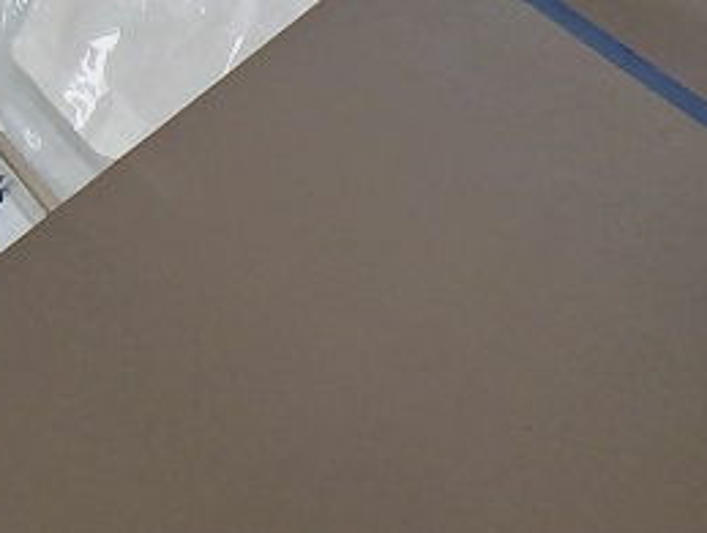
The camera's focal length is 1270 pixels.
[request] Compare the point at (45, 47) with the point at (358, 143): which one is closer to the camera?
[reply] the point at (358, 143)
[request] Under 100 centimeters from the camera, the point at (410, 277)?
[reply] yes
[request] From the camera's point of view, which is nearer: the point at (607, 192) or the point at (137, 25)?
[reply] the point at (607, 192)
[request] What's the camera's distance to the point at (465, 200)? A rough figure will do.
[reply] roughly 56 centimeters
